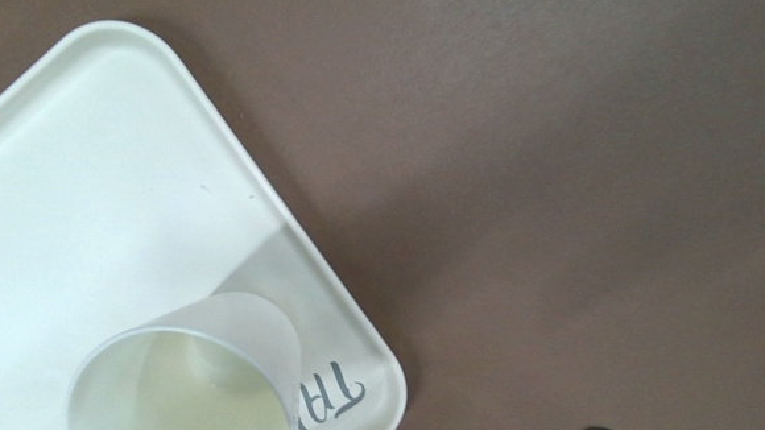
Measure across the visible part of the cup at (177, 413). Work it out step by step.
Actual size ≈ 7.4 cm
Opposite edges: (69, 407), (295, 421)
Size in the image = √((295 − 69)² + (421 − 407)²) = 226 px
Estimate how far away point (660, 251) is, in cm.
22.2
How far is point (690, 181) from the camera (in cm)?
21.4
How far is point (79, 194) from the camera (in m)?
0.228
